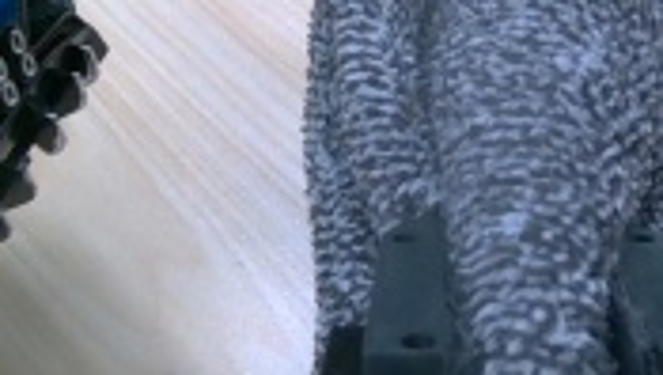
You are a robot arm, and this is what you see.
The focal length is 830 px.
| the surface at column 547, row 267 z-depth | 8.2 cm |
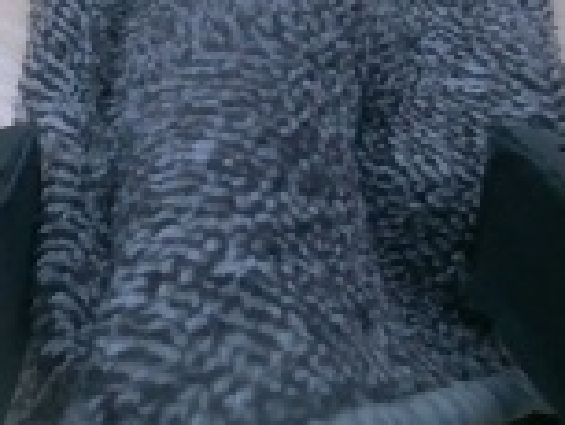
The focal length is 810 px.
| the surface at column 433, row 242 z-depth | 10.2 cm |
